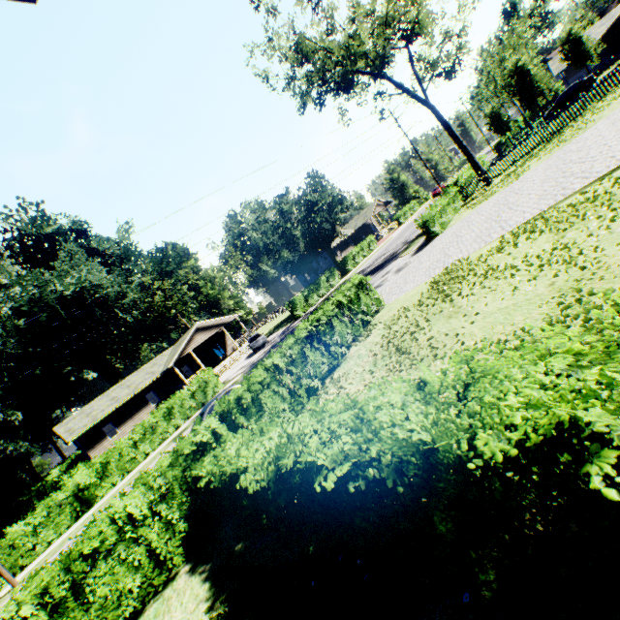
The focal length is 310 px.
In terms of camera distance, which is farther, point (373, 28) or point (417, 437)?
point (373, 28)

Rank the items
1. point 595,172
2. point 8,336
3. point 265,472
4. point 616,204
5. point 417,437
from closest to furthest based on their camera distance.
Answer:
point 417,437, point 265,472, point 616,204, point 595,172, point 8,336

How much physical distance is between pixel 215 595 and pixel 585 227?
33.6 feet

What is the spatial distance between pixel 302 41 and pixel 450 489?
29.3 meters

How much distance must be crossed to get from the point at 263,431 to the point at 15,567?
20907 mm

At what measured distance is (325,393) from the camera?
10250 millimetres

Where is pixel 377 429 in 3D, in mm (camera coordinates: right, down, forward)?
(615, 1092, 2830)

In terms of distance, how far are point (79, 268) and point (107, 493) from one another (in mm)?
37588

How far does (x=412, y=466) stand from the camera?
8.30ft

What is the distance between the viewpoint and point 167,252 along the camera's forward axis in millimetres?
55562

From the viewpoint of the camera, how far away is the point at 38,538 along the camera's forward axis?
17.3 metres

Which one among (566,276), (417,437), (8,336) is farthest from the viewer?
(8,336)

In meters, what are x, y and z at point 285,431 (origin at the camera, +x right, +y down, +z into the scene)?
(-0.35, 1.73, 4.42)

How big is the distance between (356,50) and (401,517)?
27.3 m

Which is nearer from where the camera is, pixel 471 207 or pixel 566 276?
pixel 566 276

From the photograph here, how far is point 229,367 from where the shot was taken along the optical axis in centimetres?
3694

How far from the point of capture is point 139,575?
21.0 ft

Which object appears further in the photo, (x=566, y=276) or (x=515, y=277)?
(x=515, y=277)

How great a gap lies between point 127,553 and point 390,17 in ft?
111

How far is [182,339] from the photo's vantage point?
38.6 m

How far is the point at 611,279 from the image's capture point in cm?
499

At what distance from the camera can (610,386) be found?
1.56m

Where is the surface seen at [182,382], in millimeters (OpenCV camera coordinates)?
(-15937, 9029, 38781)
